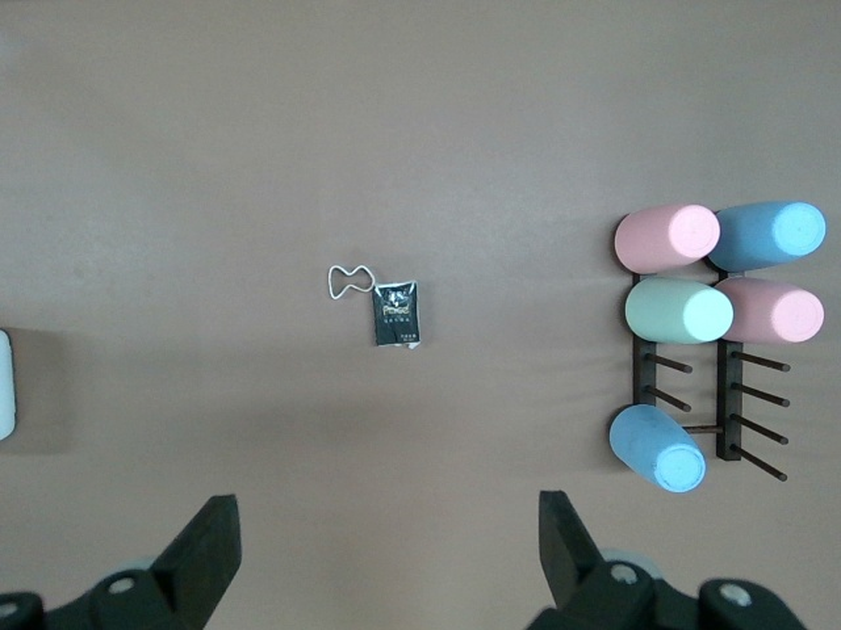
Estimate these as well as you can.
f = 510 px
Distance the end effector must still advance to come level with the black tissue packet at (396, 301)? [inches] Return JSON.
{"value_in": 17.3}

